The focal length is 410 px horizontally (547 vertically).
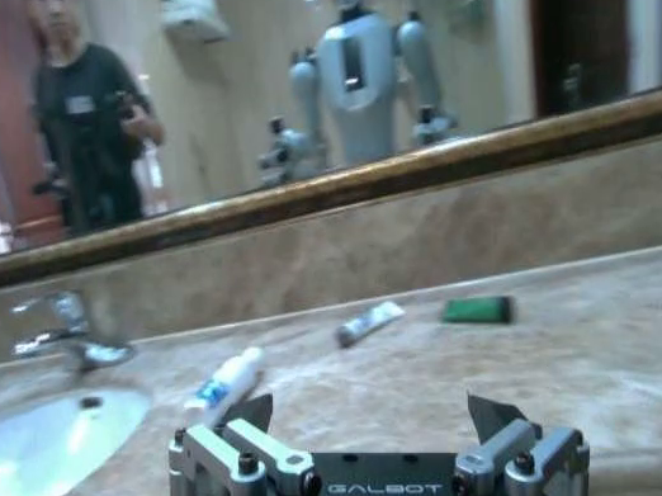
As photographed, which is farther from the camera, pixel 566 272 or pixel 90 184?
pixel 90 184

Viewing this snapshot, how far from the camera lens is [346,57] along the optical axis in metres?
1.453

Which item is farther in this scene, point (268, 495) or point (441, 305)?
point (441, 305)

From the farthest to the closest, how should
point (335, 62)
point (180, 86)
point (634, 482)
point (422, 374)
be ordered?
point (180, 86), point (335, 62), point (422, 374), point (634, 482)

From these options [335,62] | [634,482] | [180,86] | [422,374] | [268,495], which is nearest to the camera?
[268,495]

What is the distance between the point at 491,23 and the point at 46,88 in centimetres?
246.2

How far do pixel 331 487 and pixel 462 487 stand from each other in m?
0.040

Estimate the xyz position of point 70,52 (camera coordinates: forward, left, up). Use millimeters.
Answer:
(1657, 999, 561)

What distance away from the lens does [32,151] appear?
2317 millimetres

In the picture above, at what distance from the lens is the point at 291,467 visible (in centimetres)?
12.4

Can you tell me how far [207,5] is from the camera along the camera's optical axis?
8.617ft

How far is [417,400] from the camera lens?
45.0 cm

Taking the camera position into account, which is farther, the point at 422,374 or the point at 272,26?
the point at 272,26

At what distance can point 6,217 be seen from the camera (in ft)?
7.182

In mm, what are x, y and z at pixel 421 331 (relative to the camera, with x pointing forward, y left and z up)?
(582, -130, -90)

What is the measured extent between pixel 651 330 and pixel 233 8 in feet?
9.741

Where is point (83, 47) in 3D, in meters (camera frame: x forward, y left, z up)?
(1.681, 0.965, 0.584)

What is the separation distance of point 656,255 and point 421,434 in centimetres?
46.2

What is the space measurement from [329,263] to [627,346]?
0.447m

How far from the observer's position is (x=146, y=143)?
1.775 metres

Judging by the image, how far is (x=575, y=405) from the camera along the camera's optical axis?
379 millimetres

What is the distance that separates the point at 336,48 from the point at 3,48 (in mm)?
1894

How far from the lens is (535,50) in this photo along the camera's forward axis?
1563mm
